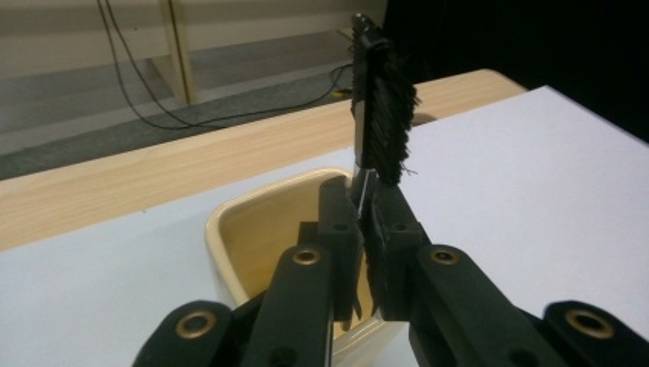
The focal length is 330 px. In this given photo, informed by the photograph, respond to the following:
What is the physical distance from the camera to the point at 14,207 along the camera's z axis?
277 mm

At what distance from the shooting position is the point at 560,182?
368 millimetres

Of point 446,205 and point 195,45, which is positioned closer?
point 446,205

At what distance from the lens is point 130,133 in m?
1.267

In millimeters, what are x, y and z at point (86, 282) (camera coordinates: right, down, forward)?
(-162, 67, 223)

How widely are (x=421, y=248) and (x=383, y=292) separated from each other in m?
0.015

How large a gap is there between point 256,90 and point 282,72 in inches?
8.88

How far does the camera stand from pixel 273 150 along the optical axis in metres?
0.369

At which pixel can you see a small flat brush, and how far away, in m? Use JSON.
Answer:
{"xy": [383, 115], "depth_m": 0.079}

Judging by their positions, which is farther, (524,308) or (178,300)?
(524,308)

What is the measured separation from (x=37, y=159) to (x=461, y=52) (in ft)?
5.141

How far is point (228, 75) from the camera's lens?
1627 millimetres

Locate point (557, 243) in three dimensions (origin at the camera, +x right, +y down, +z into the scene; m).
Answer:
(0.216, 0.056, 0.306)

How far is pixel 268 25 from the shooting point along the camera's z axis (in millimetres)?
1389

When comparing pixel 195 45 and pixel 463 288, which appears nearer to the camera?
pixel 463 288

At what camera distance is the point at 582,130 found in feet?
1.480

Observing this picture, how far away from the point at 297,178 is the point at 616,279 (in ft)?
1.006

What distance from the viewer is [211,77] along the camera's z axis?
1590mm
